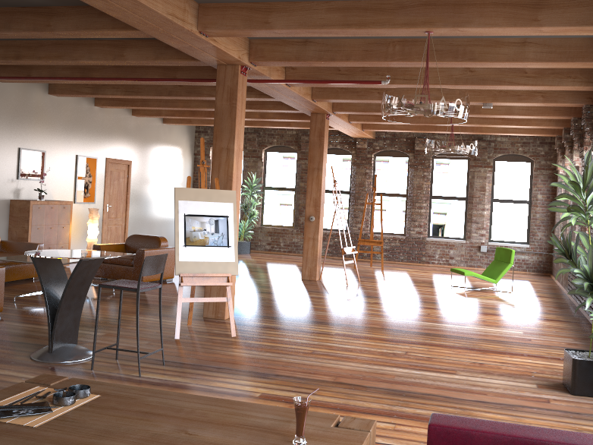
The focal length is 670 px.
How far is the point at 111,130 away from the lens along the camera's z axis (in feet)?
46.9

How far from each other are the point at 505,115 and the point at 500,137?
15.7 ft

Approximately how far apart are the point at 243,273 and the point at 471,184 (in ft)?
21.5

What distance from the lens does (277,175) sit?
17841 millimetres

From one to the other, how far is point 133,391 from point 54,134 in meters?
10.2

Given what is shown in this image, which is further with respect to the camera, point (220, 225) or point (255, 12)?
point (220, 225)

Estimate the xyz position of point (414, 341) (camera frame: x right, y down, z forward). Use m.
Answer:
(1.32, 1.32, 7.51)

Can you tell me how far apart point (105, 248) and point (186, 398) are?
27.2ft

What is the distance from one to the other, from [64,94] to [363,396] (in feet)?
29.7

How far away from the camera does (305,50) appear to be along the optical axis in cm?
783

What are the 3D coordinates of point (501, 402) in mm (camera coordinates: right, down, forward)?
(1627, 1426, 5336)

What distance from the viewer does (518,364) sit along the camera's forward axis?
6.68m

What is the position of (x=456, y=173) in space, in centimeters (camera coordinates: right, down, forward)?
(396, -121, 1654)

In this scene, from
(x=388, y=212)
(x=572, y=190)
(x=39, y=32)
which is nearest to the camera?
(x=572, y=190)

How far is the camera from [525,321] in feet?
30.2

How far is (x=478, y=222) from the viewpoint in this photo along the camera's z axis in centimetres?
1625

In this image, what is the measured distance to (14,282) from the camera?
10273 mm

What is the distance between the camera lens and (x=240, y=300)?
974 cm

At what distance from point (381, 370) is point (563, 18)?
3.49 m

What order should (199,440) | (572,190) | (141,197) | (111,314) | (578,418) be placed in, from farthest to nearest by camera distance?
1. (141,197)
2. (111,314)
3. (572,190)
4. (578,418)
5. (199,440)

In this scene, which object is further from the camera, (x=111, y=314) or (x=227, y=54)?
(x=111, y=314)

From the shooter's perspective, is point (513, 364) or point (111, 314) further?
point (111, 314)

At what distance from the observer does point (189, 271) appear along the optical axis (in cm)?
718
